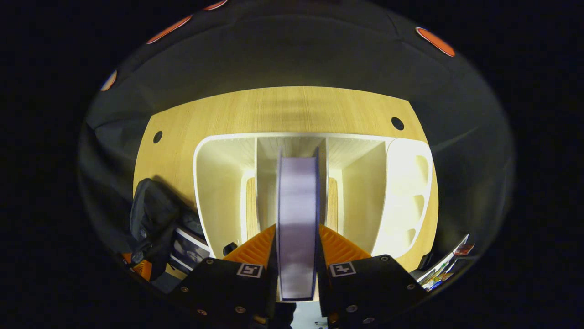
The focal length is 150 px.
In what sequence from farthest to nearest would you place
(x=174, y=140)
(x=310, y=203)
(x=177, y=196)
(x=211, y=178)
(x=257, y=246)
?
(x=174, y=140) → (x=177, y=196) → (x=211, y=178) → (x=310, y=203) → (x=257, y=246)

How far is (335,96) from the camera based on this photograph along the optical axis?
0.375 metres

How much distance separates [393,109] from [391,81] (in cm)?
12.5

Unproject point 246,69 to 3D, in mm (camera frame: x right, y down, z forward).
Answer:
(-120, -288, 277)

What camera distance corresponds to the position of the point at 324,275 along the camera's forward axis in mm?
65

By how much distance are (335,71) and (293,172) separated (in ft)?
1.137

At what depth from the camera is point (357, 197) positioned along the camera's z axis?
10.19 inches

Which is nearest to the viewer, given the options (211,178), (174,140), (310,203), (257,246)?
(257,246)

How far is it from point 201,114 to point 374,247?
1.918ft

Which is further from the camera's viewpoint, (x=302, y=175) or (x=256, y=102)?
(x=256, y=102)

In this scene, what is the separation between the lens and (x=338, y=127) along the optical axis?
0.349m

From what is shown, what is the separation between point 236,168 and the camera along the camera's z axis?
0.292m

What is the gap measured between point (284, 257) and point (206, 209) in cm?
14.6

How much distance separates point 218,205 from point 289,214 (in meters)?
0.162

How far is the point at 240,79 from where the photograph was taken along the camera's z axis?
0.321 m

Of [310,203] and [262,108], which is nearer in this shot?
[310,203]

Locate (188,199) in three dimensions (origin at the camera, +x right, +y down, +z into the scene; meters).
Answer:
(-0.284, 0.095, 0.316)

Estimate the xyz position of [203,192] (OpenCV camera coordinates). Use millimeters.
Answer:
(-130, 38, 181)

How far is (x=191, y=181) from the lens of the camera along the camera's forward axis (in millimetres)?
329

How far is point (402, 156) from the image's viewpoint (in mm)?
172

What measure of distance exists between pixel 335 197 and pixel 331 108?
0.271 metres

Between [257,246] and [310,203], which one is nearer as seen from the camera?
[257,246]

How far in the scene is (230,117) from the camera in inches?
14.62
